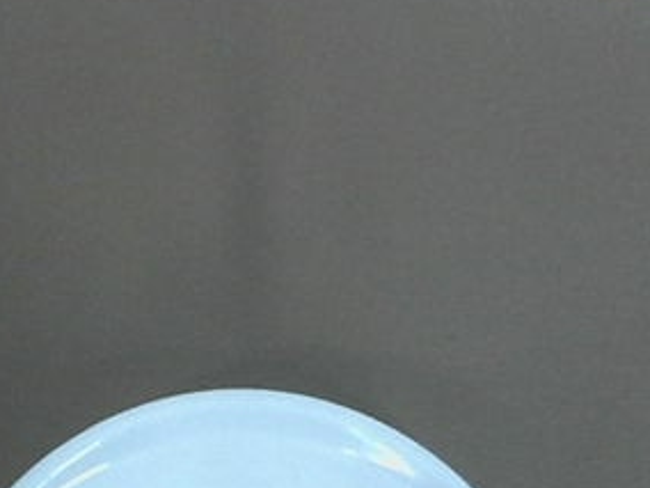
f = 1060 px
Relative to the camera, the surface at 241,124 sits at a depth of 20 cm.
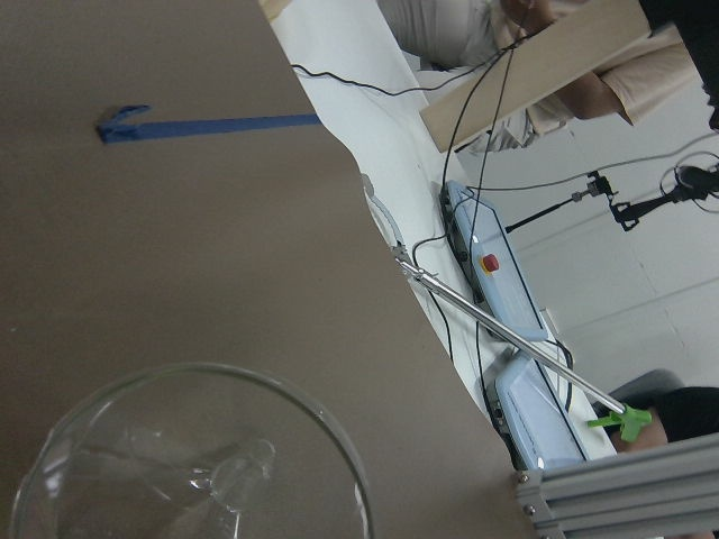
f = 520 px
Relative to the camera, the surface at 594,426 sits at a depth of 105 cm.
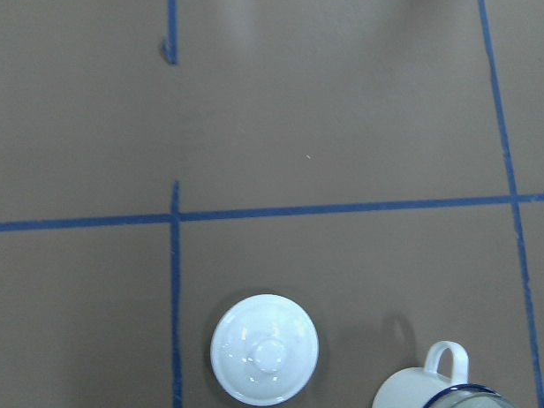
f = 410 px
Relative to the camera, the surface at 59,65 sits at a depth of 44 cm.
